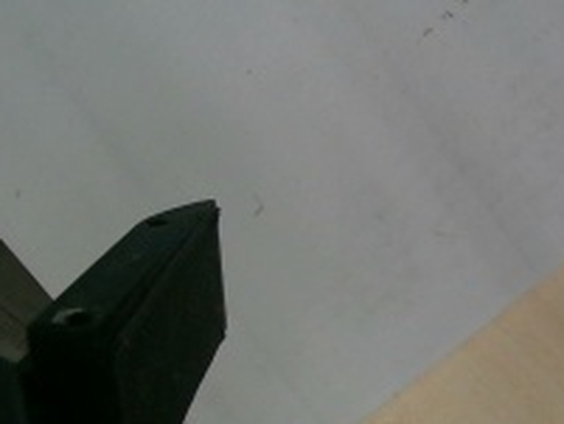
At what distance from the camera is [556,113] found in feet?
0.802

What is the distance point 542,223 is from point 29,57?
0.235 meters

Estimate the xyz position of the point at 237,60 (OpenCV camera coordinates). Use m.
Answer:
(-0.018, -0.065, 0.269)

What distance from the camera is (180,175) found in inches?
10.95

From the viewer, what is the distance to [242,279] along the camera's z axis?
277 mm

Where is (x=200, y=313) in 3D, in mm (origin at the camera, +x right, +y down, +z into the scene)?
(-11, 15, 93)

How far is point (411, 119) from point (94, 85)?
139 millimetres

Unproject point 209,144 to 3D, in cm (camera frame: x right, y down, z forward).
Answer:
(-3.0, -2.9, 27.4)

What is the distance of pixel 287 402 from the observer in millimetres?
278

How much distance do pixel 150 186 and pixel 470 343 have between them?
161mm

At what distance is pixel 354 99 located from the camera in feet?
0.855

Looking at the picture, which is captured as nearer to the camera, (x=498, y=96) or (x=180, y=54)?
(x=498, y=96)

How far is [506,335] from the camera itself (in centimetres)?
27.2

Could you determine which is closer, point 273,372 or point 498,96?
point 498,96

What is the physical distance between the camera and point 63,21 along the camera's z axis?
282mm

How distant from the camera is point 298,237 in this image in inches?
10.65

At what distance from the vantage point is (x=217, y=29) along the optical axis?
0.269 meters

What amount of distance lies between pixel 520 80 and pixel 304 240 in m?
0.116

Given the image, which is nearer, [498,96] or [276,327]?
[498,96]

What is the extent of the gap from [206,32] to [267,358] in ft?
0.475

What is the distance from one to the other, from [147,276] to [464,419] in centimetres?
24.2
